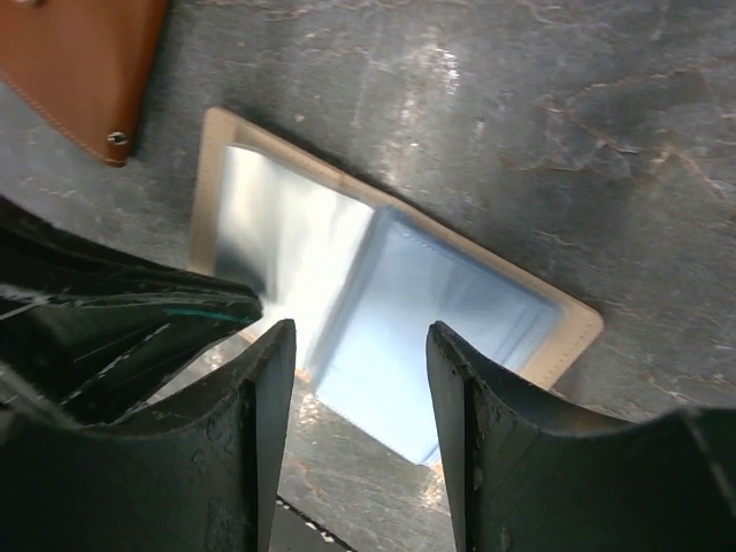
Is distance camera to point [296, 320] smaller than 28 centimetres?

yes

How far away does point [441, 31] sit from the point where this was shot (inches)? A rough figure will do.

The z-distance from the camera to point [441, 31] is 5 inches.

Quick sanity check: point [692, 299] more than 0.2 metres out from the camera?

no

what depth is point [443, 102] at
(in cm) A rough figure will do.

The distance between the lens and point [443, 102] is 14 centimetres.

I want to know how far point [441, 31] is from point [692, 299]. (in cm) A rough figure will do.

Between point [441, 31] and point [692, 299], the distance is 11 centimetres.

